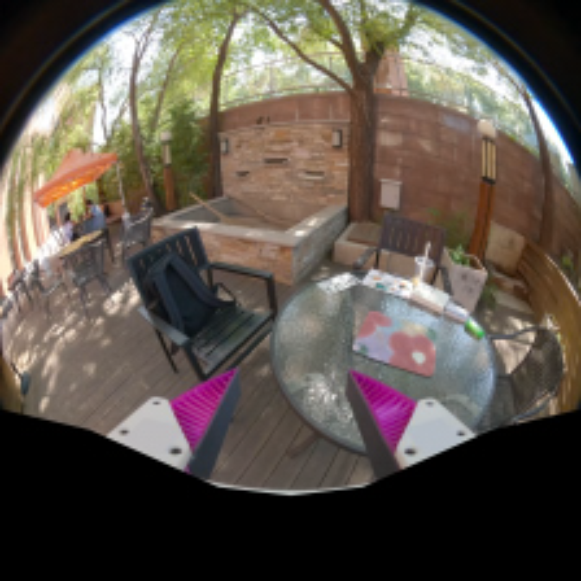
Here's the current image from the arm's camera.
distance from camera to the point at column 250, row 107: 3.17 m
sensor-to-dark chair at column 195, row 291 distance: 1.11 m
the point at column 185, row 299 observed depth: 1.08 m
more distant: the point at column 112, row 299 or the point at column 232, row 465: The point at column 112, row 299
the point at column 216, row 278 vs the point at column 385, row 229 nearer: The point at column 385, row 229
Euclidean the point at column 185, row 299–the dark chair at column 195, row 291: 0.07 m
distance camera to the point at column 442, row 143: 2.23 m
